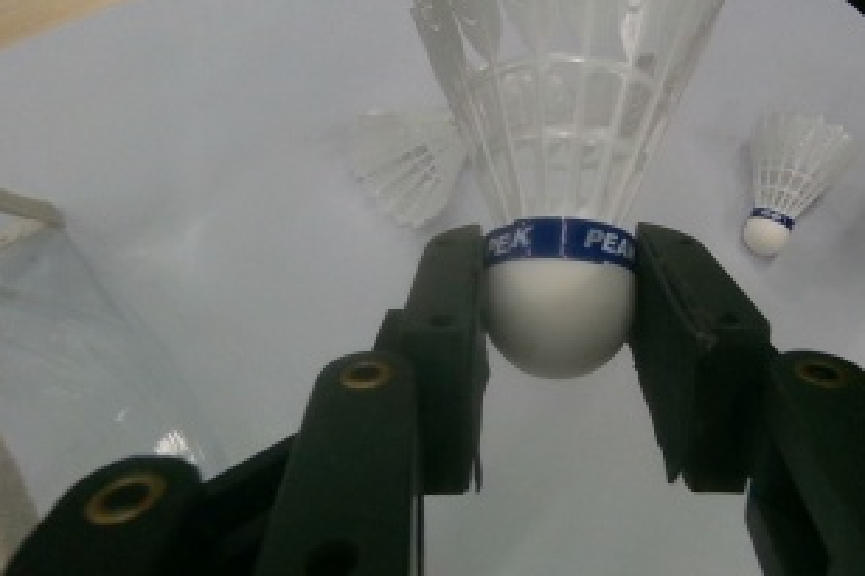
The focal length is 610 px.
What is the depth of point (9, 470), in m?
0.08
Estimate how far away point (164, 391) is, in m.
0.27
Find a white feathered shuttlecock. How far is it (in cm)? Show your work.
Location: (405, 144)
Opposite edges: (408, 113), (408, 226)
Size in pixels = 226 - 113 = 113 px
Actual size ≈ 6.6 cm
Depth = focal length · actual size / size in pixels = 610 · 6.6 / 113 = 35.6 cm
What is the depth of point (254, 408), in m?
0.28
